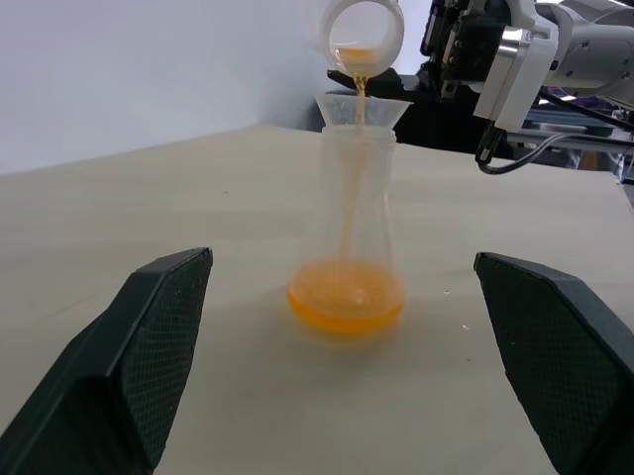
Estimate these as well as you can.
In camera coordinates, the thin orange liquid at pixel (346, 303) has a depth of 11 in.
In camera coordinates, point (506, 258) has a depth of 4 in.
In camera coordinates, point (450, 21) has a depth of 10 in.
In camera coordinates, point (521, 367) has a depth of 3 in.
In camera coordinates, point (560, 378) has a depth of 3 in.
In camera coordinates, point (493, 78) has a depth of 8 in.
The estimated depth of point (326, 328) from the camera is 10 in.
